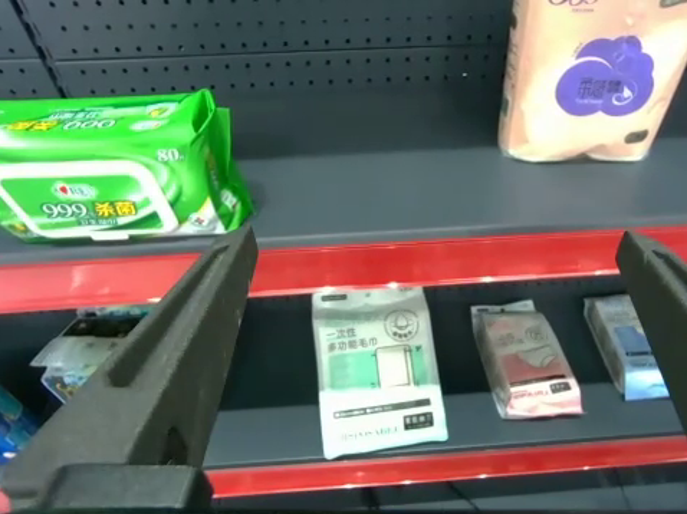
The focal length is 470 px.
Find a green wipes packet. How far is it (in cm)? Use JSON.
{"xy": [97, 164], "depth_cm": 34.2}
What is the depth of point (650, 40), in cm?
38.6
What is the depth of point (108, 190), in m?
0.358
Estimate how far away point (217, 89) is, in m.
0.612
